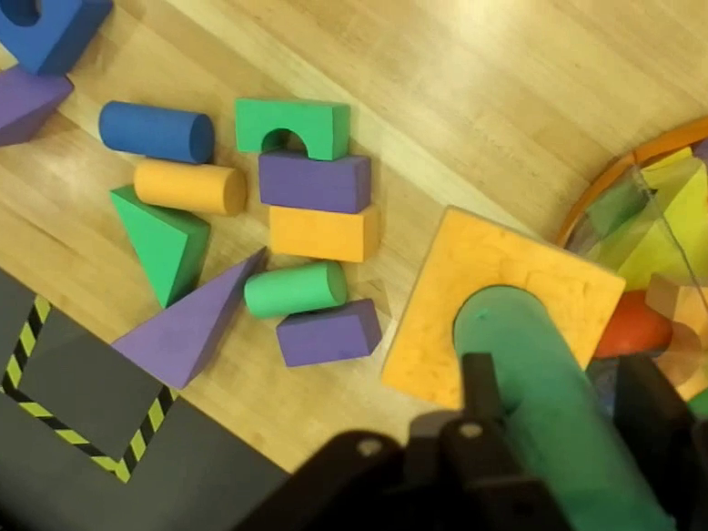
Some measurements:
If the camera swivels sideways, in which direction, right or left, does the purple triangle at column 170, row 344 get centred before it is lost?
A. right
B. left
B. left

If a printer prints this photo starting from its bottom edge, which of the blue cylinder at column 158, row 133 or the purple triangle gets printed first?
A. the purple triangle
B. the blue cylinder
A. the purple triangle

